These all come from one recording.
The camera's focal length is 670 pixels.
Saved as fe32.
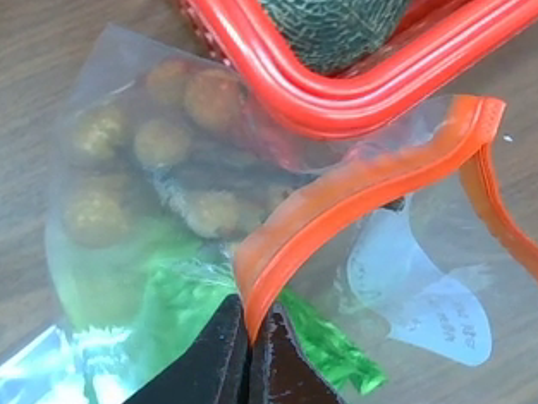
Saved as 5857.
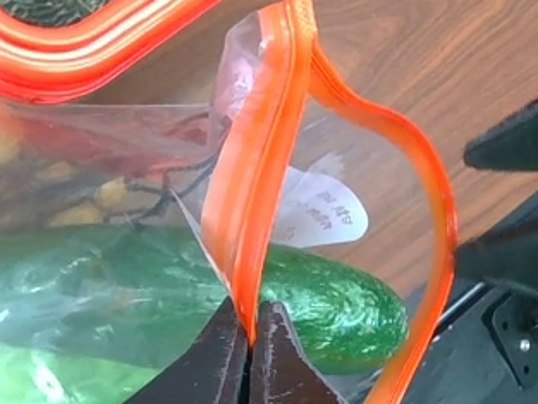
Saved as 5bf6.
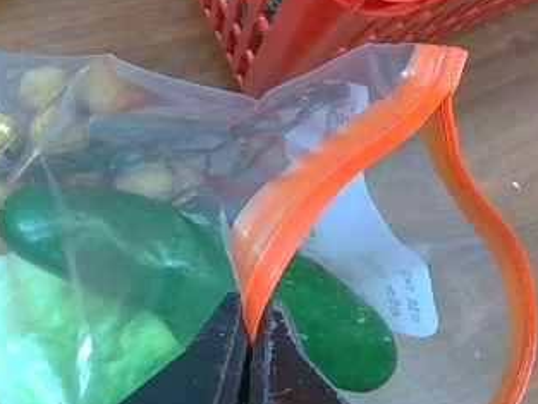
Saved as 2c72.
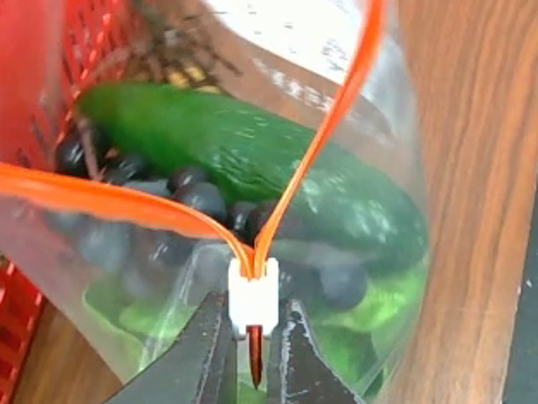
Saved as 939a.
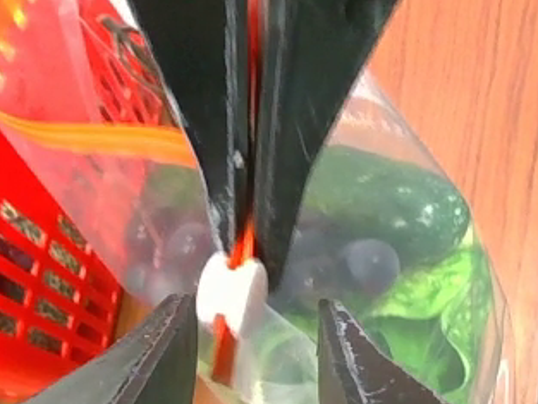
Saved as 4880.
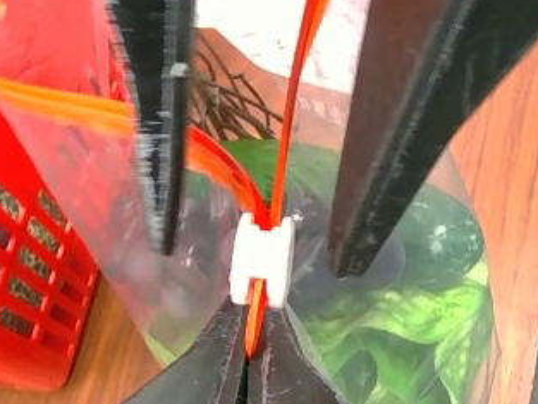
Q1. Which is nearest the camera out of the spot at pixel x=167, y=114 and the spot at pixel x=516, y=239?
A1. The spot at pixel x=167, y=114.

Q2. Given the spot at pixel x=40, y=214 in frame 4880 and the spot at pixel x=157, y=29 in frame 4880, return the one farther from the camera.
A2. The spot at pixel x=40, y=214 in frame 4880.

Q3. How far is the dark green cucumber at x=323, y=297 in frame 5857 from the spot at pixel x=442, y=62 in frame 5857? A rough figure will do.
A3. 345 mm.

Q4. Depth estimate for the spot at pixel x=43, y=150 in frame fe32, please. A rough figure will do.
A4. 385 mm.

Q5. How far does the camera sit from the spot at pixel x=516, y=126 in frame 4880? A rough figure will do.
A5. 423 mm.

